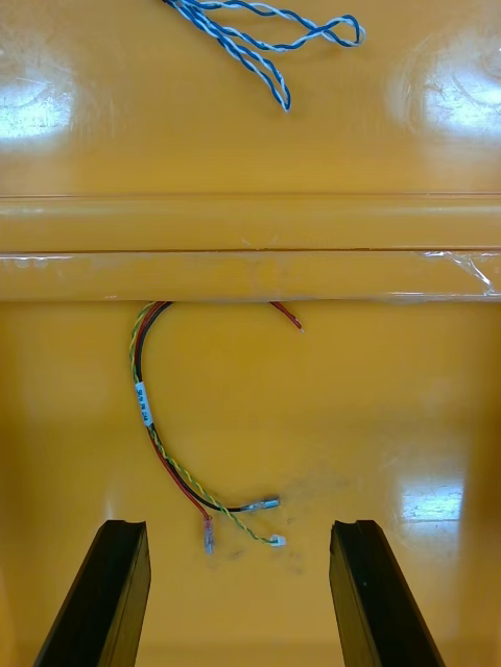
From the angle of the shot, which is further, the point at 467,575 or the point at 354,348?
the point at 467,575

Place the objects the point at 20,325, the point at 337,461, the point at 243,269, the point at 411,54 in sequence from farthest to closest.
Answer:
the point at 337,461 > the point at 20,325 > the point at 411,54 > the point at 243,269

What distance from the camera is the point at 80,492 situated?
22.3 cm

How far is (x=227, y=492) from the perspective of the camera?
0.224 meters

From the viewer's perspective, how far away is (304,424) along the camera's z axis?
214 mm

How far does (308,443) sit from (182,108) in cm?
17.0

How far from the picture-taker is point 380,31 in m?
0.166

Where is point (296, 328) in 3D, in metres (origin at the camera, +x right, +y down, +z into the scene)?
(0.027, -0.002, 0.200)

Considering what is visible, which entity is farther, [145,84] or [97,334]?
[97,334]

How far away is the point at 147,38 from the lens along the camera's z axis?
166mm

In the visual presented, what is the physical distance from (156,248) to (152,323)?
0.078m

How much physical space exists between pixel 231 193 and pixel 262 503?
16.2 centimetres

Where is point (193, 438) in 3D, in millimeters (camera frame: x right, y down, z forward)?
(-25, 55, 215)

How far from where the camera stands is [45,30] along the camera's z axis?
165 mm

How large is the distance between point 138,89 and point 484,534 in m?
0.291

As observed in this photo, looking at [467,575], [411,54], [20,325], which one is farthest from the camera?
[467,575]

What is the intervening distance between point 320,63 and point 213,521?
230mm

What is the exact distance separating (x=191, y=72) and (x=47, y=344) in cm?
14.0

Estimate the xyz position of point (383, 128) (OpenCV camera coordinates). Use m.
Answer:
(0.061, -0.088, 0.175)

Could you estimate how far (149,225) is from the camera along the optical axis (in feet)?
0.407

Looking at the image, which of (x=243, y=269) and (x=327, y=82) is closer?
(x=243, y=269)

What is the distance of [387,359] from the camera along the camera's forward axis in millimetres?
205

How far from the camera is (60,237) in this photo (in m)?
0.125
